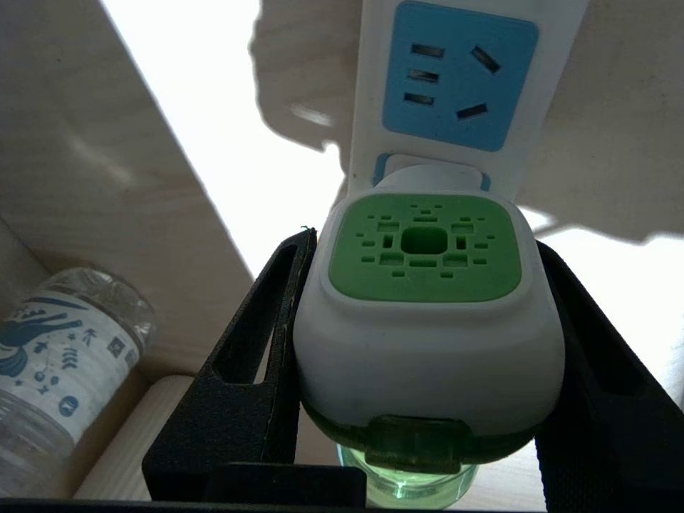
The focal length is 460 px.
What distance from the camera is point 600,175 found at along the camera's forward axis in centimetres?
15.0

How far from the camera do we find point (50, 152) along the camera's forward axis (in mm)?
224

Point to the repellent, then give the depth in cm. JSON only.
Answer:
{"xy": [427, 298], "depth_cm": 7.7}

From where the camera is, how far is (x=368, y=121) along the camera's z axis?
0.393 feet

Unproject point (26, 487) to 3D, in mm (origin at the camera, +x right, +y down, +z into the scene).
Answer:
(-144, 106, 221)

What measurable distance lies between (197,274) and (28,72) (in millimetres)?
113

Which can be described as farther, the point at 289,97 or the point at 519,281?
the point at 289,97

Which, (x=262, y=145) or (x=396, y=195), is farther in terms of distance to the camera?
(x=262, y=145)

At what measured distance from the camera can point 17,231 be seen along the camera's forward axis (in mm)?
279

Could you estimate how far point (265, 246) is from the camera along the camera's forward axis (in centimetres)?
22.4

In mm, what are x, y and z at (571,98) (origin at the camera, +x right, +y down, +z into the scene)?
(69, -47, 137)

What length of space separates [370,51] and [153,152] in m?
0.129

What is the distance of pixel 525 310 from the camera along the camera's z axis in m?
0.076

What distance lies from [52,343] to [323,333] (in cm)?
21.7

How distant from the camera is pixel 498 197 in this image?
0.095 metres

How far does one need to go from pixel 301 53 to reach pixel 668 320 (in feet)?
0.574

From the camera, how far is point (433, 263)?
0.084m

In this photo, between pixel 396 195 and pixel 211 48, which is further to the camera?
pixel 211 48
